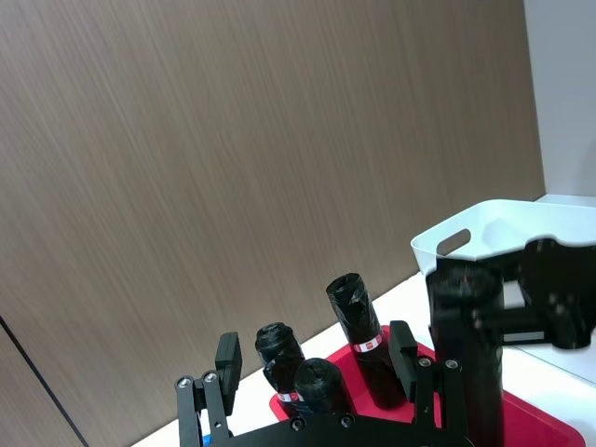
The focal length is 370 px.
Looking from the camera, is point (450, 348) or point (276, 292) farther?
point (276, 292)

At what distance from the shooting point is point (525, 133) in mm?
783

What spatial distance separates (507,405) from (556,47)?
705mm

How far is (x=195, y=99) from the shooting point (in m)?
0.491

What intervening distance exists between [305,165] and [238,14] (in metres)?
0.230

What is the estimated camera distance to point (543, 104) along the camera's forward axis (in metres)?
0.766

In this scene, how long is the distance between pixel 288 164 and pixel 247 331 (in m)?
0.265

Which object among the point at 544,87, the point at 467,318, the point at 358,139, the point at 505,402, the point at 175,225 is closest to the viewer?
the point at 467,318

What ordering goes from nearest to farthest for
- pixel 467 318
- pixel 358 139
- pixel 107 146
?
pixel 467 318
pixel 107 146
pixel 358 139

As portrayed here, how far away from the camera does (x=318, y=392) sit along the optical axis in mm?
272

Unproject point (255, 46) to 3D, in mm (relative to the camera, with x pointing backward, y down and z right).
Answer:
(-517, -244, -62)

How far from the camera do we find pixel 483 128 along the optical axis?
0.728 meters

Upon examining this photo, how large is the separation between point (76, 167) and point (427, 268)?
1.600 feet

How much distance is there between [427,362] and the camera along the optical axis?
6.08 inches

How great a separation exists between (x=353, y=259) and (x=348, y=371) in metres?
0.224

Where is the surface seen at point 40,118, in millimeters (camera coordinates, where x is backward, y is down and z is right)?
(-420, -116, -300)

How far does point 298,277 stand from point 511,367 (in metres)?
0.311

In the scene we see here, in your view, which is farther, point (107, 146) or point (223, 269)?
point (223, 269)

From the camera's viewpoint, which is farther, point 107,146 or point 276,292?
point 276,292

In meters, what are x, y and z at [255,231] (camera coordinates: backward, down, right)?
(-0.551, 0.019, -0.066)

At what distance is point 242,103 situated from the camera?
51.9 centimetres

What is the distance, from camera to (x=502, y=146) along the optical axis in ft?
2.487

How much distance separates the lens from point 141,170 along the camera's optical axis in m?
0.473
